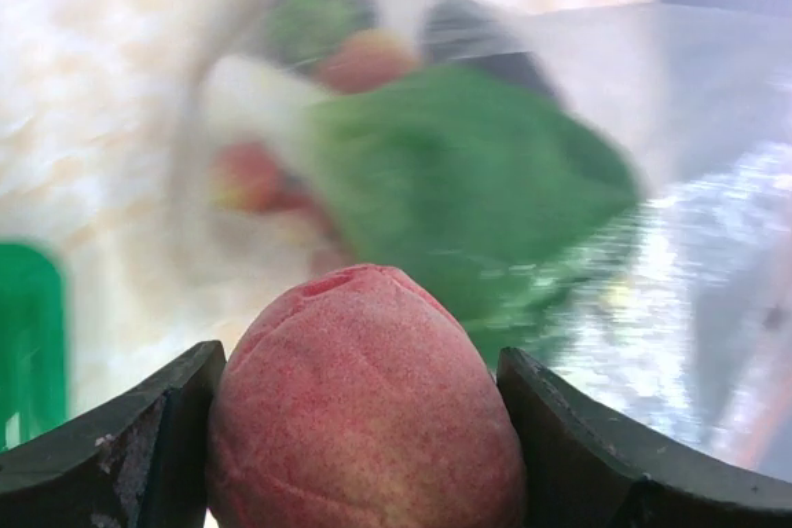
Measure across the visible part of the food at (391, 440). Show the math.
True span ≈ 6.0 cm
Opposite edges: (208, 440), (517, 440)
Span in the image = 517 - 208 = 309 px
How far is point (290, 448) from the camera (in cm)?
10.4
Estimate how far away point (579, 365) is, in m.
0.243
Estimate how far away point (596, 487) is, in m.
0.088
